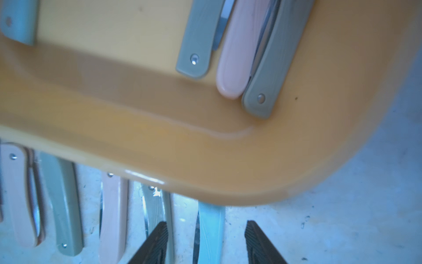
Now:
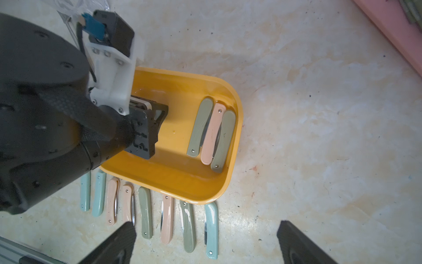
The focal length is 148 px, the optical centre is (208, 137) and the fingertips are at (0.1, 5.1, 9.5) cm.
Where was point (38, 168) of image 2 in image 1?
out of view
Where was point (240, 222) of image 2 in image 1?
[269, 228]
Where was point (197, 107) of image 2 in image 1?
out of view
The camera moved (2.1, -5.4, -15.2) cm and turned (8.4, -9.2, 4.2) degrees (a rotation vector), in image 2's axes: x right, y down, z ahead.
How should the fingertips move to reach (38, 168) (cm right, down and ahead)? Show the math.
In image 1: out of view, so can't triangulate
Depth by eye ≈ 10.3 cm
Right of the camera ≈ -11.8 cm
Down from the camera ≈ 2.0 cm
Offset = (right, down, depth) - fingertips = (-11.8, 2.0, 10.3) - (0.1, 5.1, 9.5) = (-11.9, -3.1, 0.8) cm
If I closed now, would that point be between the fingertips? no
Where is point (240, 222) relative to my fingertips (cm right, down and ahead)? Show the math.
In image 1: (269, 228)
Lens distortion: small
With the camera's turn undone = (269, 228) rotated by (-8.4, 9.2, -4.2) degrees = (318, 265)
Disparity in x = 318 - 240 = 78 px
Pixels from centre = 318 - 208 = 110 px
Depth = (focal length · move right - pixels from centre · move ahead) / disparity = (148 · 2.1 - 110 · (-15.2)) / 78 = (310.8 - (-1672)) / 78 = 1982.8 / 78 = 25.4 cm
Right of the camera ≈ 5.5 cm
Down from the camera ≈ 13.6 cm
Offset = (right, down, depth) - fingertips = (5.5, 13.6, 25.4) - (0.1, 5.1, 9.5) = (5.4, 8.5, 15.9) cm
If I closed now, would that point be between the fingertips? no
